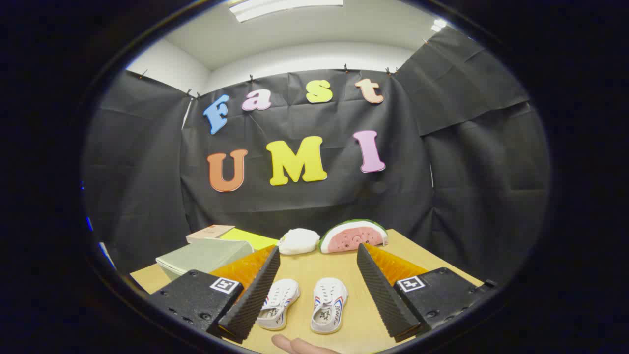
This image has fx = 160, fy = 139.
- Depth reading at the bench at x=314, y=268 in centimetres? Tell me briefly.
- It's about 47.4 centimetres away.
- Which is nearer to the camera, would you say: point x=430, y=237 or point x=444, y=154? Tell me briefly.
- Pretty sure it's point x=444, y=154.
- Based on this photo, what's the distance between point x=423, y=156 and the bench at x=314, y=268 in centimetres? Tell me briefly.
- Estimated: 100.1 centimetres.
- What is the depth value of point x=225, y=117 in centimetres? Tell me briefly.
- Approximately 90.8 centimetres.
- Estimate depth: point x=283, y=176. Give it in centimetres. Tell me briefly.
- Roughly 91.5 centimetres.
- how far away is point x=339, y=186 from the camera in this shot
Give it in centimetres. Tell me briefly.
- It's roughly 91.7 centimetres from the lens.
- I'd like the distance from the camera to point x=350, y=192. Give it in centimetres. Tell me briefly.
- I'd say 92.5 centimetres.
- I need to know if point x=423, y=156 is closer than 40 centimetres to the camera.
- Nope.
